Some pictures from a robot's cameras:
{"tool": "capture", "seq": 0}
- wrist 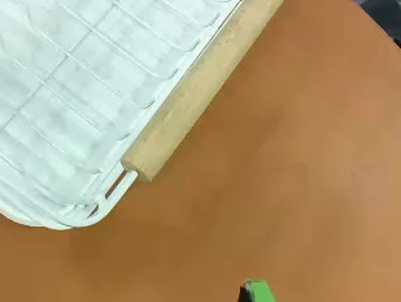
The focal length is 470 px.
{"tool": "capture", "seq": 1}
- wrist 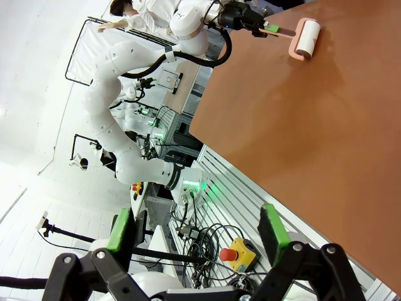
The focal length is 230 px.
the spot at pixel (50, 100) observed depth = 119.9 inches
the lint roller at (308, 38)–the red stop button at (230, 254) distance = 24.2 inches
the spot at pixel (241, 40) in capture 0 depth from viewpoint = 6.9 inches
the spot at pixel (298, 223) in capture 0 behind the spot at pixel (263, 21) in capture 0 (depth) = 6.1 inches
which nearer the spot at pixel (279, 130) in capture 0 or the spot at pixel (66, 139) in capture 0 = the spot at pixel (66, 139) in capture 0
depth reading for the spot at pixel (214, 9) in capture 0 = 13.2 inches
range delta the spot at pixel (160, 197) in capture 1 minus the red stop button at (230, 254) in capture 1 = 75.2 inches
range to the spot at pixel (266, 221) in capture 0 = 13.0 inches
